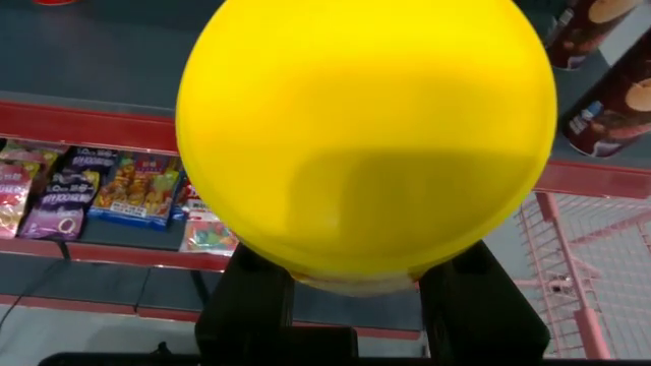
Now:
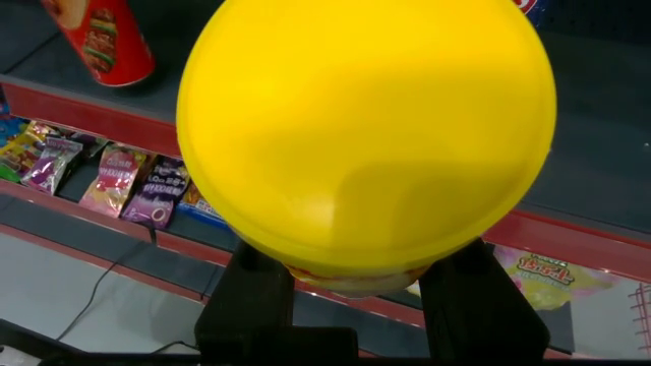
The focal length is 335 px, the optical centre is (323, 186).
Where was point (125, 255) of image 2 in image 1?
[34, 284]
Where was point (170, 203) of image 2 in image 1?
[79, 211]
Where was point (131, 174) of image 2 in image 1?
[24, 187]
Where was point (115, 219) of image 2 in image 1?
[12, 239]
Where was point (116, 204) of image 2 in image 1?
[9, 223]
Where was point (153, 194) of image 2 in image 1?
[55, 205]
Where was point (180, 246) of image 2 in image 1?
[100, 254]
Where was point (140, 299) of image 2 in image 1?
[63, 328]
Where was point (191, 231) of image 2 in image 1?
[110, 235]
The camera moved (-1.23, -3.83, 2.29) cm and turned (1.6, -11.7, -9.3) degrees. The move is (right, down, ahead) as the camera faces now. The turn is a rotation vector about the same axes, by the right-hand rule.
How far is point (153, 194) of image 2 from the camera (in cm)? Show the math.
Match in image 1: (55, 205)
Lens distortion: small
Without the rotation = (55, 205) rotated by (-1.6, 11.7, 9.3) degrees = (152, 178)
Disparity in y = 178 - 194 = -16 px
Pixels from centre = 178 - 186 = -8 px
Depth = (focal length * move down - pixels from centre * move ahead) / disparity = (335 * (-3.83) - (-8) * 2.29) / (-16) = (-1283.05 - (-18.32)) / (-16) = -1264.73 / (-16) = 79.0 cm
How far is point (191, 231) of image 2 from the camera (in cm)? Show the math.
Match in image 1: (110, 235)
Lens distortion: small
Without the rotation = (110, 235) rotated by (-1.6, 11.7, 9.3) degrees = (190, 213)
Disparity in y = 213 - 231 = -18 px
Pixels from centre = 213 - 186 = 27 px
Depth = (focal length * move down - pixels from centre * move ahead) / disparity = (335 * (-3.83) - 27 * 2.29) / (-18) = (-1283.05 - 61.83) / (-18) = -1344.88 / (-18) = 74.7 cm
